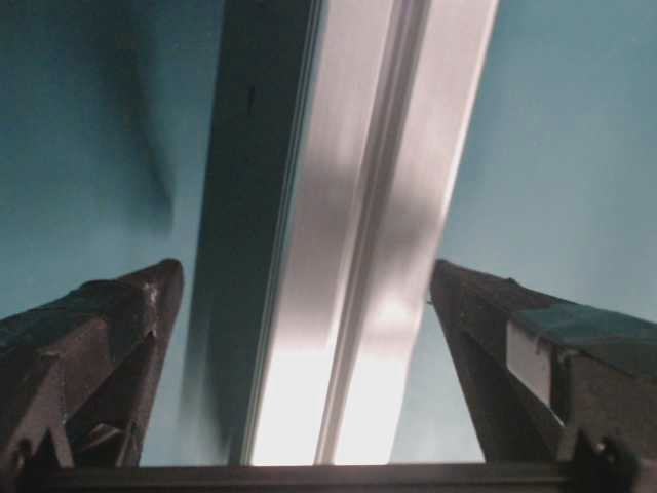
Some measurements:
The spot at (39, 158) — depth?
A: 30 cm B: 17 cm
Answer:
B: 17 cm
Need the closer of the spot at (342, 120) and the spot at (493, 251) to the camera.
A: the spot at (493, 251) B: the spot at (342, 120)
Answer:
B: the spot at (342, 120)
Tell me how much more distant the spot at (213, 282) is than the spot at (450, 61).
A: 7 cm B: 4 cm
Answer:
A: 7 cm
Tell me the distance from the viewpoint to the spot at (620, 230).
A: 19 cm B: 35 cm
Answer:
A: 19 cm
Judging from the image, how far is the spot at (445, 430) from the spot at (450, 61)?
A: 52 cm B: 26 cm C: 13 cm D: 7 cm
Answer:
C: 13 cm
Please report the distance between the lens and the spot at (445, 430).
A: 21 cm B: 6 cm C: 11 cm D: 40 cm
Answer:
A: 21 cm
